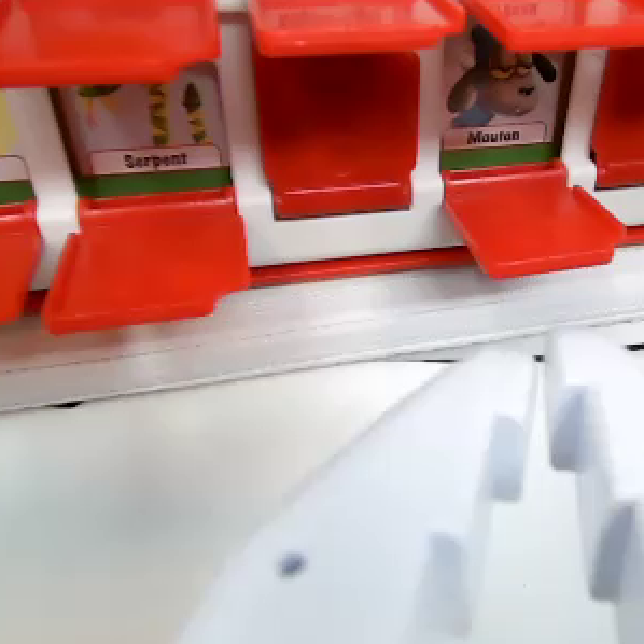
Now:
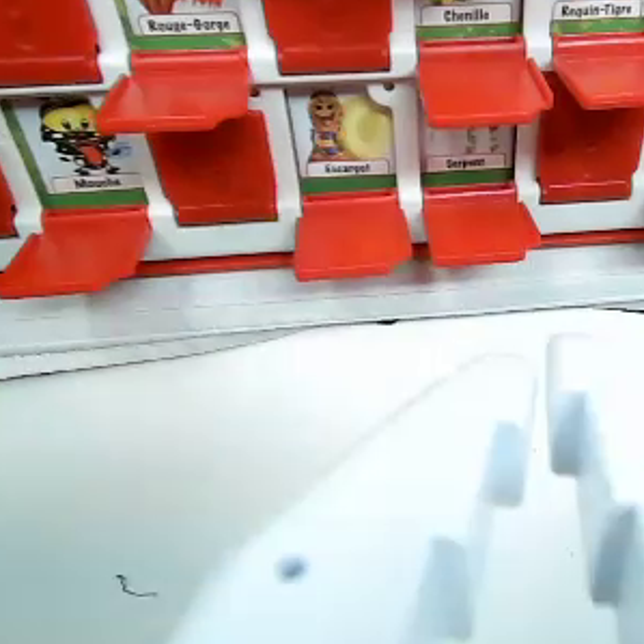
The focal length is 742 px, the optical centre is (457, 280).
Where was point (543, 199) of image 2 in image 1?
[279, 212]
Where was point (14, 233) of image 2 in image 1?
out of view
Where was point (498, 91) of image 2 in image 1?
[124, 30]
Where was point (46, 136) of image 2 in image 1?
out of view
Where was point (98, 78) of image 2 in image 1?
out of view
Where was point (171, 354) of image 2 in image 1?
out of view
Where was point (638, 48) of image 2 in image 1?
out of view
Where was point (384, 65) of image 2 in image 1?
out of view
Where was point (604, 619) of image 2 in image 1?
out of view
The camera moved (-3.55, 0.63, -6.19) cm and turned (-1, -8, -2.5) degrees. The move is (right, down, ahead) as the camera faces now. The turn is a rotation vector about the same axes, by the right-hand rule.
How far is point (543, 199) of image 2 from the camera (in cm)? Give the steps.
Match in image 1: (279, 212)
Lens distortion: small
Corrected for the turn = (279, 212) rotated by (1, 8, 2.5) degrees = (389, 195)
Shift in x = 389 - 543 = -154 px
Pixels from centre = 389 - 457 = -68 px
Depth = (focal length * move right - pixels from centre * move ahead) / shift = (742 * (-3.55) - (-68) * (-6.19)) / (-154) = (-2634.1 - 420.92) / (-154) = -3055.02 / (-154) = 19.8 cm
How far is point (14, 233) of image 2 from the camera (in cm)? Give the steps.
Match in image 1: out of view, so can't triangulate
Depth ~ 18.9 cm
